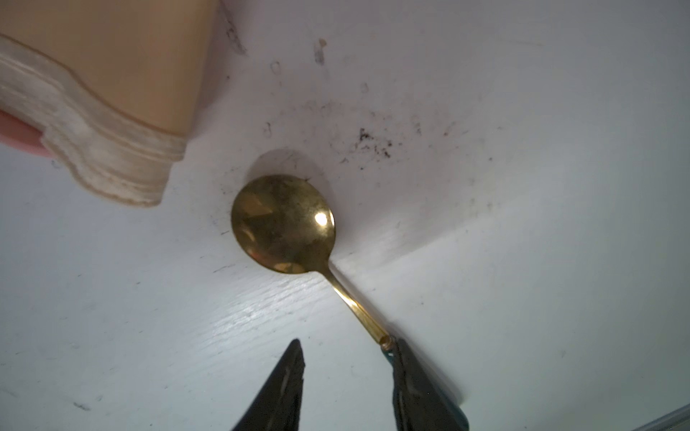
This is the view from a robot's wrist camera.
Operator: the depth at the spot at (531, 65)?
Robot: 100 mm.
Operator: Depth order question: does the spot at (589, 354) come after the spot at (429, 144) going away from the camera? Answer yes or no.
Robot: Yes.
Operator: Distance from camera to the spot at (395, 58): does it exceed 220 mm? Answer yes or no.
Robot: No.
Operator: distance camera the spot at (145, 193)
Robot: 72 mm.
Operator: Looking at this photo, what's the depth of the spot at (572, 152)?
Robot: 113 mm.
